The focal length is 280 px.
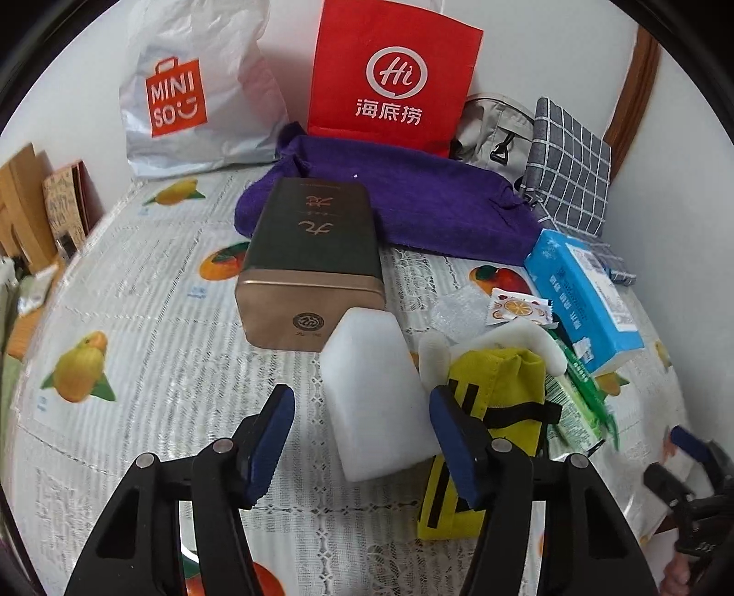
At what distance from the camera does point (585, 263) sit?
22.6 cm

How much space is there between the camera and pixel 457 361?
0.389 ft

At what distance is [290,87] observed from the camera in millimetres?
323

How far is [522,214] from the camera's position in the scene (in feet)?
1.100

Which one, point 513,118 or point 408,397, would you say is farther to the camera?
point 513,118

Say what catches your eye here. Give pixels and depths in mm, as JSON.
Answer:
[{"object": "white rectangular foam block", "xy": [379, 397], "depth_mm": 116}, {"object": "fruit-print plastic tablecloth", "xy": [138, 330], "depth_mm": 162}]

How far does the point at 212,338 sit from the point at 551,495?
0.201 metres

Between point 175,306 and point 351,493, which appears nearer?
point 351,493

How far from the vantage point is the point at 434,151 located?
1.244 feet

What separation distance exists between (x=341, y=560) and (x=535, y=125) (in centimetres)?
55.9

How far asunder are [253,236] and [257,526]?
0.536 feet

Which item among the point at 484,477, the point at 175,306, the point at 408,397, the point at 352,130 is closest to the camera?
the point at 484,477

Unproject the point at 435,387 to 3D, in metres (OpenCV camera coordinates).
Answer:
(0.031, 0.029, 0.116)

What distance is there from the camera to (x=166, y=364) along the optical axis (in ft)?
0.506

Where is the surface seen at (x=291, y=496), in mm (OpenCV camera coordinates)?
(-37, 95, 125)

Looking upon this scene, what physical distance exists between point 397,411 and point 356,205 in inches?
5.56

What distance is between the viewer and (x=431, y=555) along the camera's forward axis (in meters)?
0.113

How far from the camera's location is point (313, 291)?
0.457 feet
